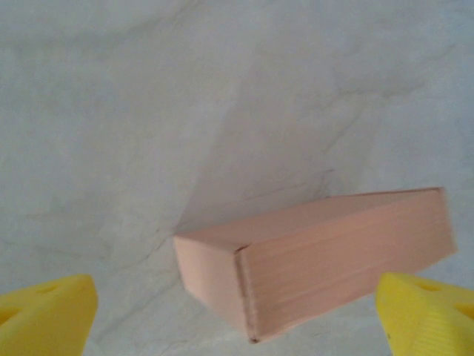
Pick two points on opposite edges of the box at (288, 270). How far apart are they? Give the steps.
True size ≈ 16.8 cm
Endpoints: (191, 294), (450, 232)
Size in pixels = √((450 - 191)² + (294 - 232)²) = 266 px
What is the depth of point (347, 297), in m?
0.140
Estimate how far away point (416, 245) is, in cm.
16.6
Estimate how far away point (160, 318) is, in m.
0.200
